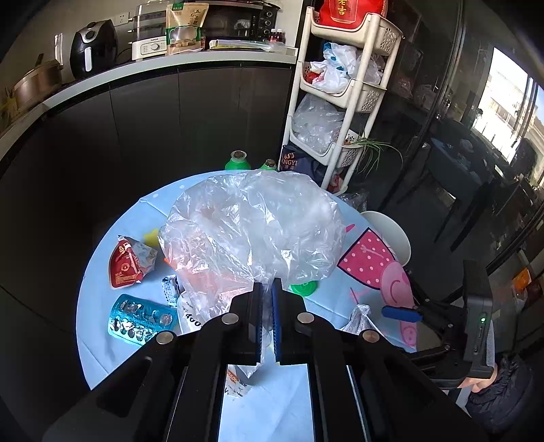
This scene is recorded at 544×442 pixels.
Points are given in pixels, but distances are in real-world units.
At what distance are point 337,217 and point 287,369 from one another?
0.208 metres

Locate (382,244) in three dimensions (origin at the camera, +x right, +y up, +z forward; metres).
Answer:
(0.230, -0.030, 0.363)

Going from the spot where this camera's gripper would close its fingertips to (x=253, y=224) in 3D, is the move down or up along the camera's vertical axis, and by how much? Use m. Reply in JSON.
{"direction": "up", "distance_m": 0.037}

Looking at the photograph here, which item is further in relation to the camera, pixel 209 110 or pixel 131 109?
pixel 209 110

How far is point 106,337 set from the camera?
19.7cm

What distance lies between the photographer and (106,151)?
68.8 cm

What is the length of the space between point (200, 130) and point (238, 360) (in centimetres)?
106.1

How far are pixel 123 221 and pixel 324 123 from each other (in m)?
0.870

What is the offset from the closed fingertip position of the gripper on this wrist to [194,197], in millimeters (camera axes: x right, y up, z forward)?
(-49, 57, 6)

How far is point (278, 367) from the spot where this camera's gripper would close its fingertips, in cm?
16.4

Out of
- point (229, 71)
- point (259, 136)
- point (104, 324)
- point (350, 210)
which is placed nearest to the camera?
point (104, 324)

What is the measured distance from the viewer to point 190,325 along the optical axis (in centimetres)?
19.3

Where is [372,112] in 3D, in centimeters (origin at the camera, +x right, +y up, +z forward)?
(46.9, 51.5, 72.6)

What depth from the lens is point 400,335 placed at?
246 millimetres

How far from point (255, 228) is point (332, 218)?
4.5cm

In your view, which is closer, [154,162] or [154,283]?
[154,283]

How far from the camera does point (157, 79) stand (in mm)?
612

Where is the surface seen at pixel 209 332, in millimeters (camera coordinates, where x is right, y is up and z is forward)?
(-21, -39, 69)

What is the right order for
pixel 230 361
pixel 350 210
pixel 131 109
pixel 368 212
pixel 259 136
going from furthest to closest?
pixel 259 136
pixel 131 109
pixel 368 212
pixel 350 210
pixel 230 361

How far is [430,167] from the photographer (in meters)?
1.121

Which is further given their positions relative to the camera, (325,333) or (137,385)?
(325,333)

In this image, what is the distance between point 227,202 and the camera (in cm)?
12.3

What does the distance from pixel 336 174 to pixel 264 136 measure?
49.2 cm

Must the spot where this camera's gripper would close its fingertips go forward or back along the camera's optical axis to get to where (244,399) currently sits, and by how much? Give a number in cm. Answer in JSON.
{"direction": "forward", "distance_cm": 5.5}

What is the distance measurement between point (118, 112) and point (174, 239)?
901 millimetres

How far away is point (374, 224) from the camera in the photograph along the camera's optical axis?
1.912 ft

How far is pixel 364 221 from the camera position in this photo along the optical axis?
39.8 centimetres
